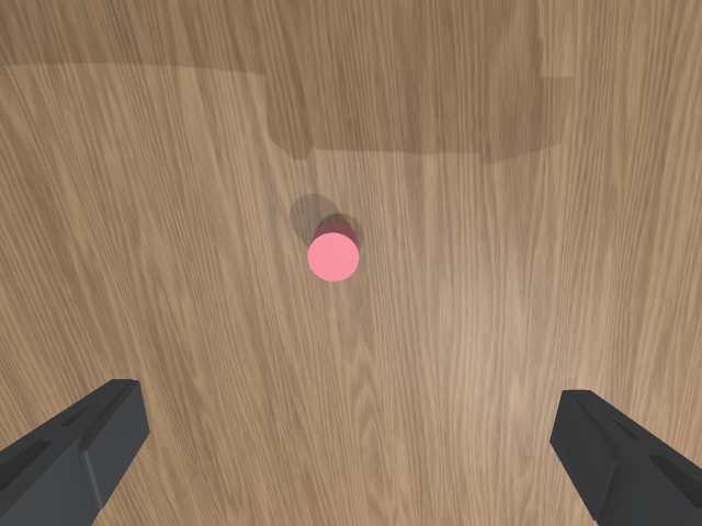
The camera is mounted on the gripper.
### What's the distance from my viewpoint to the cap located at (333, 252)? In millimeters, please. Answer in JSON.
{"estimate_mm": 229}

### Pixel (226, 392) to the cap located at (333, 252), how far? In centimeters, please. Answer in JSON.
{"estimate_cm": 13.9}

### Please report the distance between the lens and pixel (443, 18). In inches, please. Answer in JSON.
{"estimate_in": 8.2}

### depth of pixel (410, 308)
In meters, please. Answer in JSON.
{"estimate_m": 0.266}

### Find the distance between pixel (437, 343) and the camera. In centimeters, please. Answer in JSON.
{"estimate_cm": 27.5}

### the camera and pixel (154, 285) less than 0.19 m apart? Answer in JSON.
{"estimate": false}

